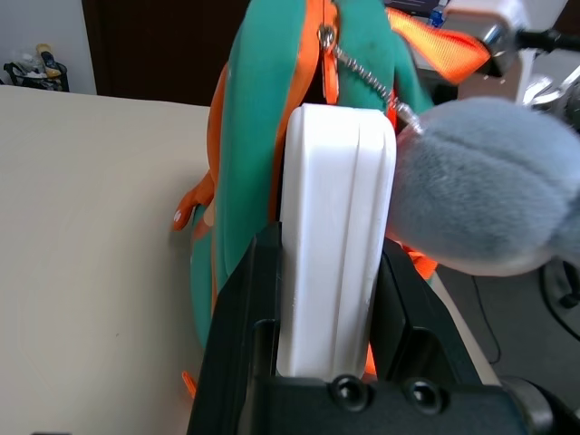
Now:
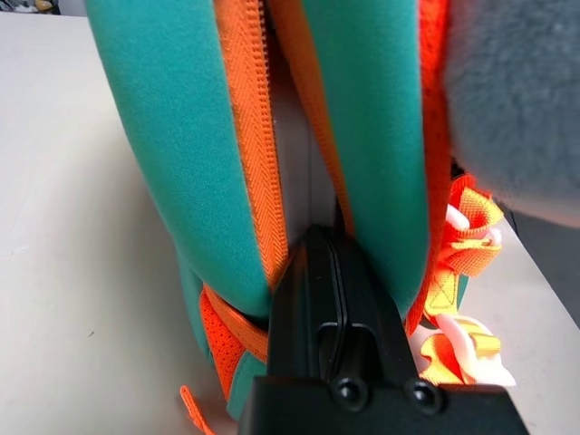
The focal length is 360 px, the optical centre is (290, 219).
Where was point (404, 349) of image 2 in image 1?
on the gripper
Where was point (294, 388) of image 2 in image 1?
on the gripper
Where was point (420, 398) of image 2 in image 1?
on the gripper
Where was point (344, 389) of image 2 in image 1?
on the gripper
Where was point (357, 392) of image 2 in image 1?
on the gripper
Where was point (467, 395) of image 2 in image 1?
on the gripper
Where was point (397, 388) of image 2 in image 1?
on the gripper
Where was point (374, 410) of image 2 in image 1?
on the gripper
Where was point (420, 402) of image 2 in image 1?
on the gripper
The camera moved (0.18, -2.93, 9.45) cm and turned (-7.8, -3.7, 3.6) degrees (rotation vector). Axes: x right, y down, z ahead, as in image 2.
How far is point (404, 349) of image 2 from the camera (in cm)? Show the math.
In image 1: it moves with the camera, so can't triangulate
Depth by eye ≈ 7.8 cm
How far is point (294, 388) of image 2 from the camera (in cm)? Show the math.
In image 1: it moves with the camera, so can't triangulate
Depth by eye ≈ 6.0 cm
